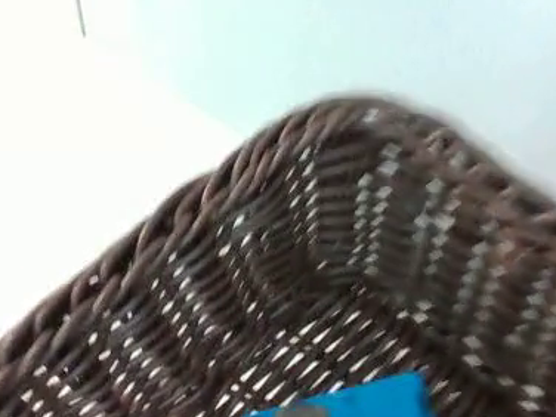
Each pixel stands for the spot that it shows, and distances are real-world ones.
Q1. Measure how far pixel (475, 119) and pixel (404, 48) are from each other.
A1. 5.3 centimetres

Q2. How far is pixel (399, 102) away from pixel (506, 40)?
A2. 9.0 centimetres

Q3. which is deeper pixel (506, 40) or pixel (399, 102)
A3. pixel (399, 102)

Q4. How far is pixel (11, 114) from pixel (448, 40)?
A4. 32.2 centimetres

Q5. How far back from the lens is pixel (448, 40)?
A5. 44.8 centimetres

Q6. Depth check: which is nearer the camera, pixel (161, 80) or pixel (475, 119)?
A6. pixel (475, 119)

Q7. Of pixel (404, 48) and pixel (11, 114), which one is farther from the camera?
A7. pixel (11, 114)

